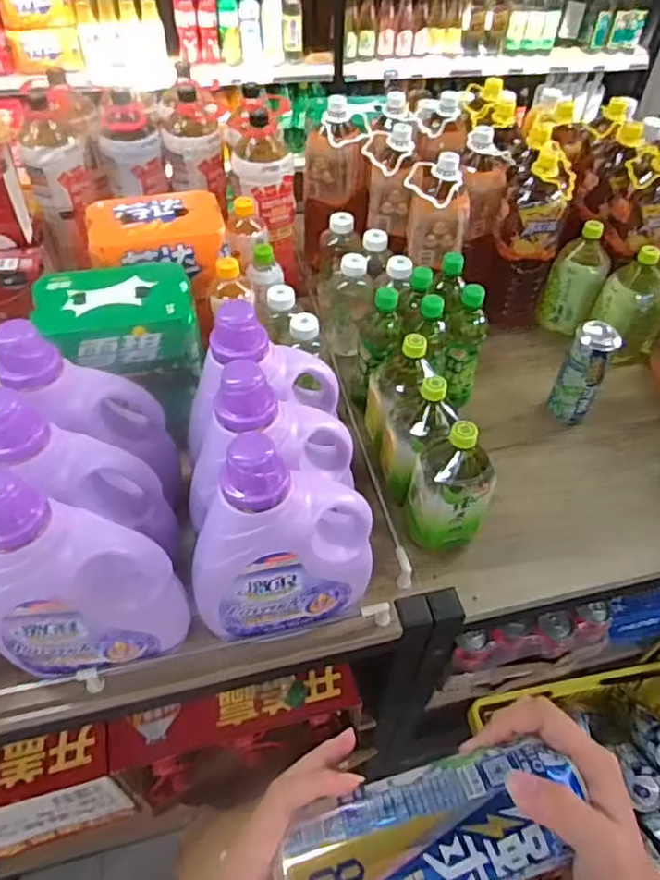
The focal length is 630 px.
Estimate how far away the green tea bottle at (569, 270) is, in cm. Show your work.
Edge pixels: (601, 222), (550, 332)
Real size ≈ 21.8 cm
Size in the image = √((601 − 550)² + (332 − 222)²) = 121 px
Depth = focal length × real size ÷ size in the image = 630 × 21.8 ÷ 121 = 113.5 cm
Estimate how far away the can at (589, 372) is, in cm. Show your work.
Edge pixels: (607, 323), (558, 421)
Real size ≈ 17.2 cm
Size in the image = √((607 − 558)² + (421 − 323)²) = 110 px
Depth = focal length × real size ÷ size in the image = 630 × 17.2 ÷ 110 = 98.5 cm
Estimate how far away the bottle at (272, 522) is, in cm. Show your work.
Edge pixels: (256, 430), (256, 637)
Real size ≈ 21.6 cm
Size in the image = 637 − 430 = 207 px
Depth = focal length × real size ÷ size in the image = 630 × 21.6 ÷ 207 = 65.7 cm
